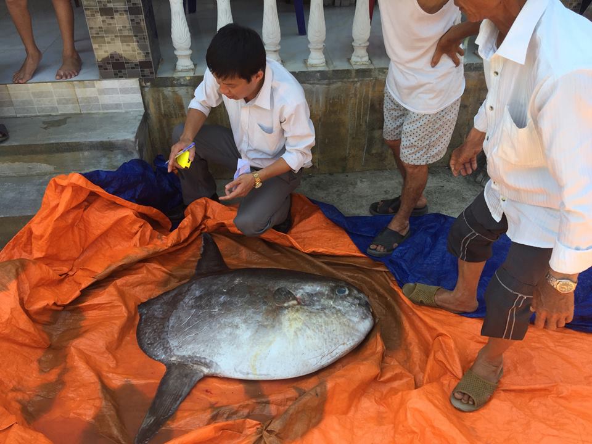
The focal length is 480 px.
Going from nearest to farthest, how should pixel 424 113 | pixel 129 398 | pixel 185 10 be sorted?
pixel 129 398, pixel 424 113, pixel 185 10

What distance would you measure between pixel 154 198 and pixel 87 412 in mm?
1479

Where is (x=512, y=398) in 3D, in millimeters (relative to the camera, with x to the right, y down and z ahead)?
(975, 794, 2158)

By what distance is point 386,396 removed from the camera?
221 centimetres

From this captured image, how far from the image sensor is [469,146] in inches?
90.0

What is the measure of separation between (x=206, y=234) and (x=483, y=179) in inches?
88.3

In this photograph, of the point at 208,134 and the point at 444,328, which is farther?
the point at 208,134

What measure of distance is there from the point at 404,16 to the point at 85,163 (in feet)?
7.50

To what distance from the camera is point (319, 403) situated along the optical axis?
2.12m

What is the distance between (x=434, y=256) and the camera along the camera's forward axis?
9.78 feet

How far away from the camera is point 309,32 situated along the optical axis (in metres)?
3.52

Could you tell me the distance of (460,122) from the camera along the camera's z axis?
12.5 ft

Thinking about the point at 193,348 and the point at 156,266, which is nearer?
the point at 193,348

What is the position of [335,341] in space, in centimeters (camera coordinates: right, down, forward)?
(19, 59, 234)

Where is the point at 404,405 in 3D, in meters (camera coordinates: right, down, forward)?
(0.47, 0.80, 2.08)

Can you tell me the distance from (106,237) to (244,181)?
0.95 m

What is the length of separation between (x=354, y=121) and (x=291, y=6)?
2195mm

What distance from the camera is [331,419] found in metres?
2.08

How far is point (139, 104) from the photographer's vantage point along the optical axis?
3.61m

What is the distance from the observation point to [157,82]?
3.52m

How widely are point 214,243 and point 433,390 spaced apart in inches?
59.4

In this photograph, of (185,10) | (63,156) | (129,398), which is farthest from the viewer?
(185,10)
